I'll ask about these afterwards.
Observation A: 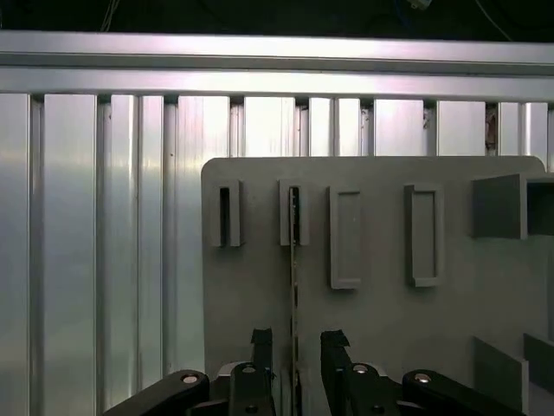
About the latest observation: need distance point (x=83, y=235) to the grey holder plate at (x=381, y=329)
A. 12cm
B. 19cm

B.

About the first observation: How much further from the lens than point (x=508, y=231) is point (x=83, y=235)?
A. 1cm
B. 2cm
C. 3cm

C.

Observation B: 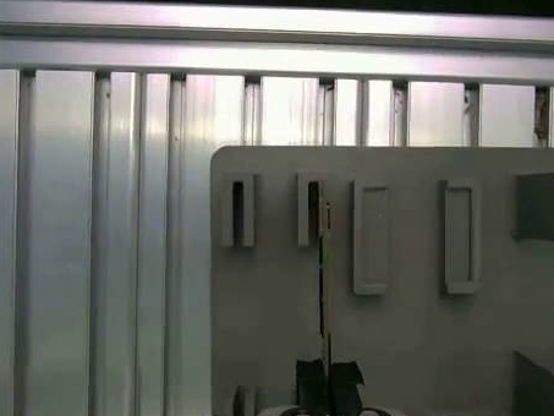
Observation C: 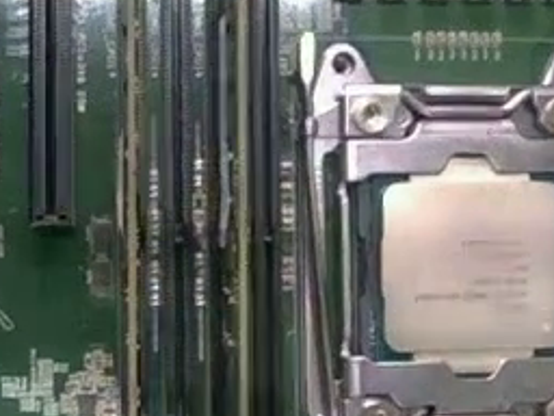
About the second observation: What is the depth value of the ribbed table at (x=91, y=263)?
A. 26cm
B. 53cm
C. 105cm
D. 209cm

A.

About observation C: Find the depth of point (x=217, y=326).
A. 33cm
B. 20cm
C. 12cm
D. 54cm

B.

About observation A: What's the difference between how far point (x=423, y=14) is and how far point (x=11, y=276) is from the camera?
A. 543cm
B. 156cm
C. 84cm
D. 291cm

C.

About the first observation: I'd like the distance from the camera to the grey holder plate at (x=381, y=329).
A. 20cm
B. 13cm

A.

